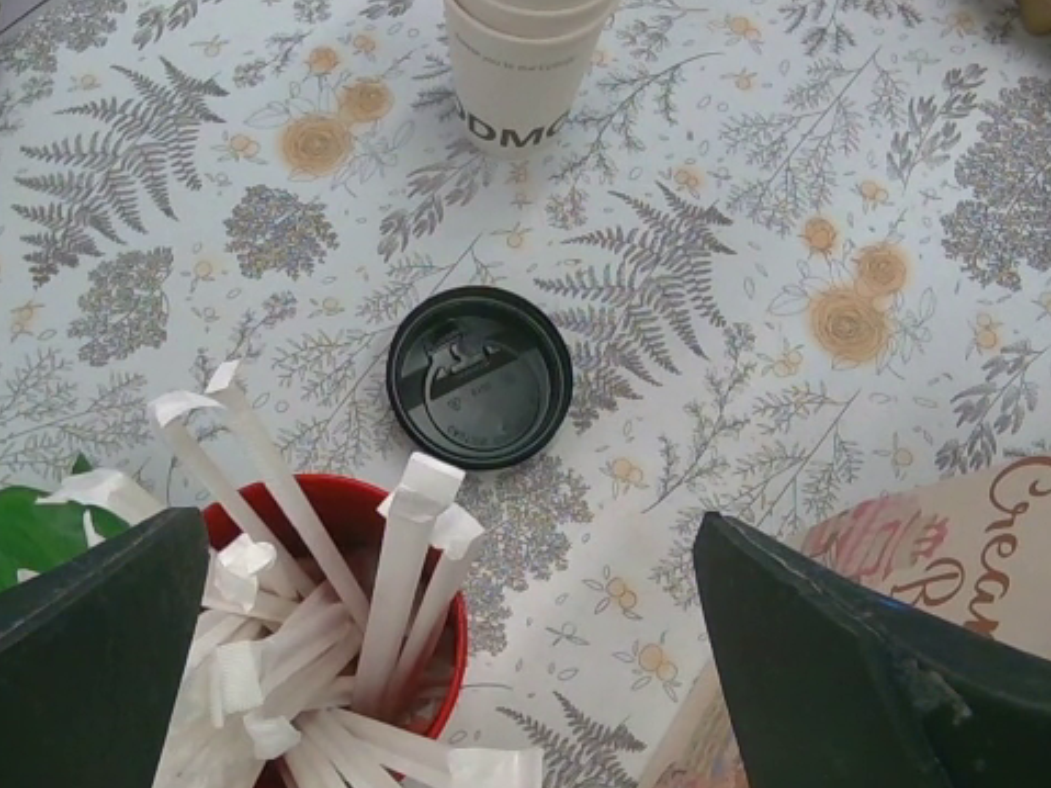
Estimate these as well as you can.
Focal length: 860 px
[INFO] true width of the black lid: 9.2 cm
[INFO] camera-to-black lid distance: 43.6 cm
